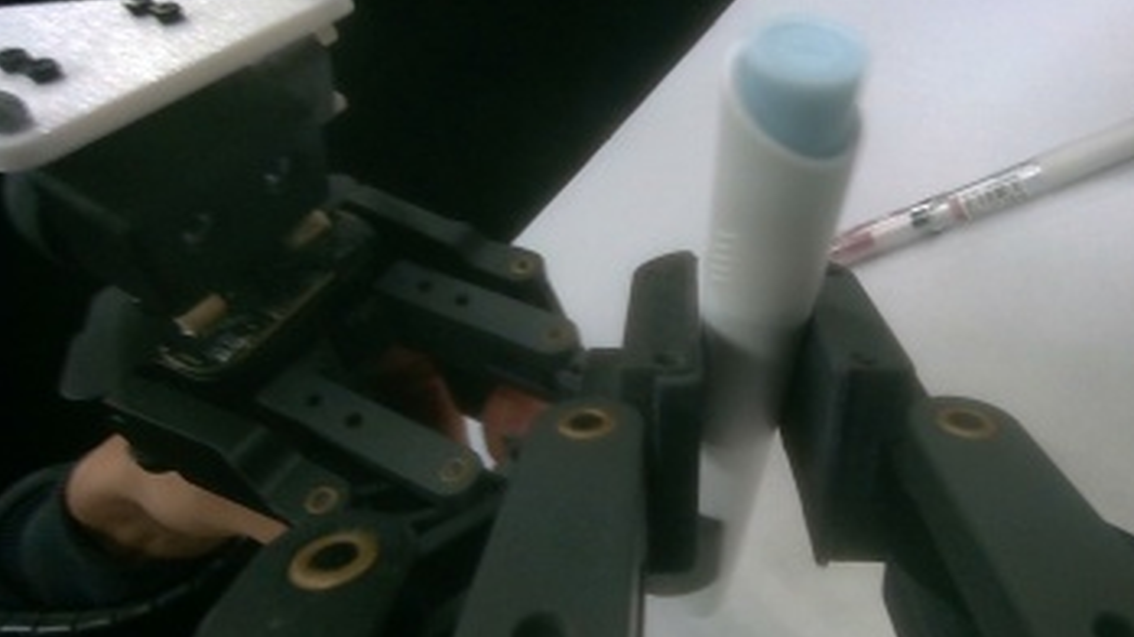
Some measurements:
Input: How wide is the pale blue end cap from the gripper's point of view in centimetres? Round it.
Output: 1 centimeter.
